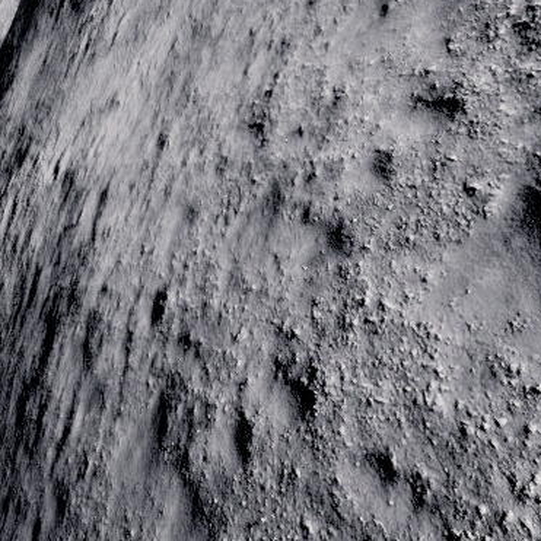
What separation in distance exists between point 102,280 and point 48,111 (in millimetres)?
21066

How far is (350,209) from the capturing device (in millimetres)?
6611

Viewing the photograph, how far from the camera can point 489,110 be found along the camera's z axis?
231 inches

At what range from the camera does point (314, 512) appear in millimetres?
4850

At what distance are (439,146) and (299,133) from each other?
114 inches

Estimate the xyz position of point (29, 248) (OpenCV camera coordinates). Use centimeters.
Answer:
(-928, -83, 1729)

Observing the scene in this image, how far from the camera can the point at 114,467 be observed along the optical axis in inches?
300

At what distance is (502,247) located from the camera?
16.1 ft

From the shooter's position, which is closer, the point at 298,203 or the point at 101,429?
the point at 298,203

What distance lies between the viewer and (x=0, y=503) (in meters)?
10.2

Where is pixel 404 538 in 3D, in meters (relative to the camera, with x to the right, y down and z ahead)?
(1.19, 2.41, 4.16)

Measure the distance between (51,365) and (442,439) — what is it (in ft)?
32.7

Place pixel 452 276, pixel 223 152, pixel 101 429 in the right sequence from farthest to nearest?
pixel 223 152 → pixel 101 429 → pixel 452 276

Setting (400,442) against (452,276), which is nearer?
(400,442)

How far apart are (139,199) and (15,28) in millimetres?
66649

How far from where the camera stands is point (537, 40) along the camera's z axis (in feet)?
19.3

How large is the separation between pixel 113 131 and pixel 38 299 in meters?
6.53

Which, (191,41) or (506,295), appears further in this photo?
(191,41)

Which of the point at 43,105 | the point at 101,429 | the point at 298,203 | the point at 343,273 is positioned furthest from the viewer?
the point at 43,105

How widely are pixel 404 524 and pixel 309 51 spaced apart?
27.5 feet

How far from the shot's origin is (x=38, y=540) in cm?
840

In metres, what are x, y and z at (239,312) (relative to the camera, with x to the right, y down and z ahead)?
(-0.49, 0.66, 7.15)

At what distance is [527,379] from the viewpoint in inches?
164
